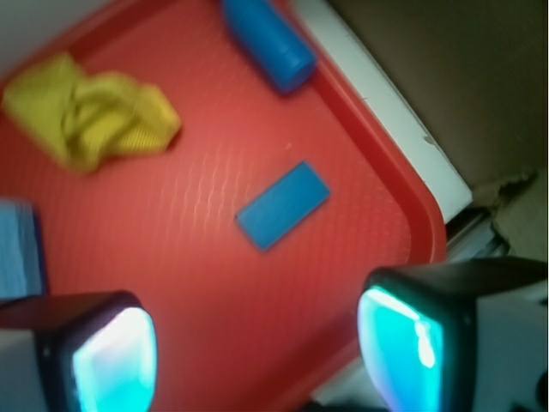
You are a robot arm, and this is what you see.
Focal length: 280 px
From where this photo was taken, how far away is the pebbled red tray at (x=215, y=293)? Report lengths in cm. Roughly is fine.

19 centimetres.

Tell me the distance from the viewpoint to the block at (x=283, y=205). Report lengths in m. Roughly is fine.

0.19 metres.

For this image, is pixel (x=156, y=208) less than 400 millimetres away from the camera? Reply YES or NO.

YES.

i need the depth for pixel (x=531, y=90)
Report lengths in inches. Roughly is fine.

5 inches.

